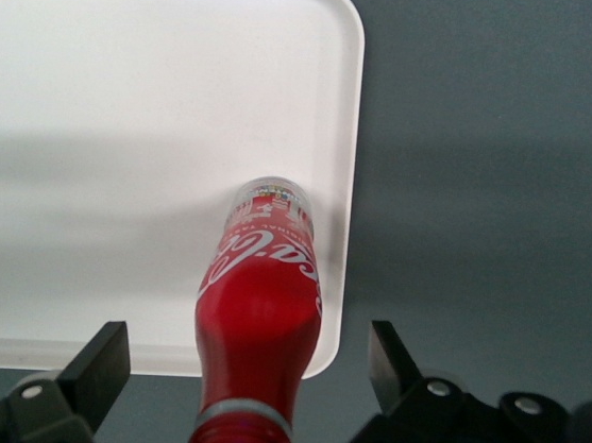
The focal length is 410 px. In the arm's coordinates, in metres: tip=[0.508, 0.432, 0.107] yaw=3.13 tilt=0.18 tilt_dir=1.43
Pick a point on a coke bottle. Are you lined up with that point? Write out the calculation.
Coke bottle: pixel (260, 284)
Going straight down, the gripper lands at: (245, 329)
Error right in the image ≈ 0.007 m
Error up in the image ≈ 0.020 m
Image right, in the arm's axes = (cos(yaw), sin(yaw)) = (cos(3.13), sin(3.13)) = (-1.000, 0.012)
Image up, in the arm's axes = (-sin(yaw), cos(yaw)) = (-0.012, -1.000)
Move = error right × image right + error up × image up = 0.007 × (-1.000, 0.012) + 0.020 × (-0.012, -1.000) = (-0.007, -0.020) m
Goal = tip + move = (0.508, 0.432) + (-0.007, -0.020) = (0.501, 0.412) m
Length of the move = √((-0.007)² + (-0.020)²) = 0.021 m
Lined up (within 0.02 m)? 0.021 ≥ 0.02, so no
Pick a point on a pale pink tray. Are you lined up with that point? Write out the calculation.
Pale pink tray: pixel (85, 146)
Going straight down, the gripper lands at: (245, 329)
Error right in the image ≈ -0.111 m
Error up in the image ≈ 0.048 m
Image right, in the arm's axes = (cos(yaw), sin(yaw)) = (cos(3.13), sin(3.13)) = (-1.000, 0.012)
Image up, in the arm's axes = (-sin(yaw), cos(yaw)) = (-0.012, -1.000)
Move = error right × image right + error up × image up = -0.111 × (-1.000, 0.012) + 0.048 × (-0.012, -1.000) = (0.110, -0.049) m
Goal = tip + move = (0.508, 0.432) + (0.110, -0.049) = (0.618, 0.383) m
Length of the move = √(0.110² + (-0.049)²) = 0.120 m
Lined up (within 0.02 m)? 0.120 ≥ 0.02, so no
